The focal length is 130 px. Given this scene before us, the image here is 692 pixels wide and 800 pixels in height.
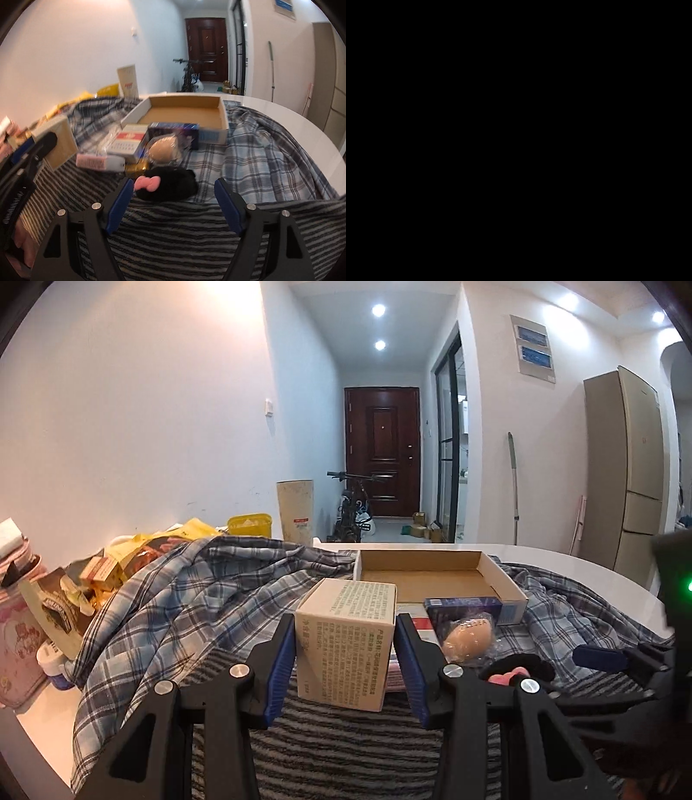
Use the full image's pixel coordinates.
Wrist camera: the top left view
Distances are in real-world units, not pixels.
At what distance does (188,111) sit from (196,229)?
13.19 inches

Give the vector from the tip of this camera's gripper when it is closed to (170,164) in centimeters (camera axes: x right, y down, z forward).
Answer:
(-0.5, -0.3, 9.1)

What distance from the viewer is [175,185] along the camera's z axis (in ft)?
0.478

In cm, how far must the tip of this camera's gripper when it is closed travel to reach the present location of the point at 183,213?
4.3

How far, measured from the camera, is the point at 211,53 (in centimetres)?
316.6

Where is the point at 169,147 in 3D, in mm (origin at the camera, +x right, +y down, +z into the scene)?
(-4, 6, 204)

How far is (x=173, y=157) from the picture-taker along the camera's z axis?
0.209 m

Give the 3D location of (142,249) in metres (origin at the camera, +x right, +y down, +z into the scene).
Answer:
(-0.031, 0.111, 0.104)

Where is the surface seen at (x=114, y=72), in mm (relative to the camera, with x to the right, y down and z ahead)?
(-497, -621, 946)

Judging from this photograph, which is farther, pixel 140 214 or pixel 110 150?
pixel 110 150

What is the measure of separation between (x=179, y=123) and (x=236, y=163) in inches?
5.00

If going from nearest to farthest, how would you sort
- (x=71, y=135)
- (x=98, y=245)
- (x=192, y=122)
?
1. (x=98, y=245)
2. (x=71, y=135)
3. (x=192, y=122)

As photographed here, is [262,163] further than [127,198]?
Yes

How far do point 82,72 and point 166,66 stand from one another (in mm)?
1717

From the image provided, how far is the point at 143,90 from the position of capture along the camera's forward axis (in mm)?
1451

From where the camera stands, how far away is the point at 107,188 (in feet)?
0.533

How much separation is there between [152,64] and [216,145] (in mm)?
1713

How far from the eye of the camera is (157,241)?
0.112 meters

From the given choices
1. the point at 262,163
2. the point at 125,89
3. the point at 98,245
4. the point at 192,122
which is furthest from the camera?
the point at 125,89

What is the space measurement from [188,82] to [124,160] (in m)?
2.498

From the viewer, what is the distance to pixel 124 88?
20.16 inches

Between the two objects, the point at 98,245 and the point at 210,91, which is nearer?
the point at 98,245

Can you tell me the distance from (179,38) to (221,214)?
350.8 cm

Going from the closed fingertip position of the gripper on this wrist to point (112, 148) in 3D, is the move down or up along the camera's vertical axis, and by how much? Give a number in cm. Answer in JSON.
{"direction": "up", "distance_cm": 2.9}

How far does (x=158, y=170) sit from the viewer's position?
0.154 meters

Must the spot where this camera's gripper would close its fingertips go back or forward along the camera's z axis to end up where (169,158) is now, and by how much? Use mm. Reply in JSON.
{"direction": "forward", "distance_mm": 80}

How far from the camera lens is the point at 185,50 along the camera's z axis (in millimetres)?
3048
